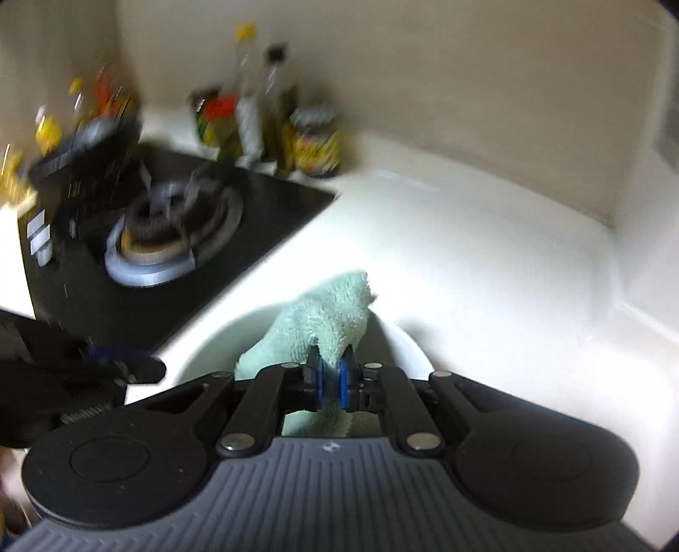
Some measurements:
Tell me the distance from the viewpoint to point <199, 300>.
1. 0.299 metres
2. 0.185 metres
1. 0.299 metres
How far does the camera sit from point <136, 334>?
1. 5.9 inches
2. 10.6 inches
2. 10.6 inches
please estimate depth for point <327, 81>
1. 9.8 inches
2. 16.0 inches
2. 16.0 inches
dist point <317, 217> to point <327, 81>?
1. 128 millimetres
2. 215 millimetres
2. 215 millimetres
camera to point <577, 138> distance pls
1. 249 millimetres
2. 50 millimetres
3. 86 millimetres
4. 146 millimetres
1. 249 millimetres
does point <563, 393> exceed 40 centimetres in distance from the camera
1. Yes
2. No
2. No
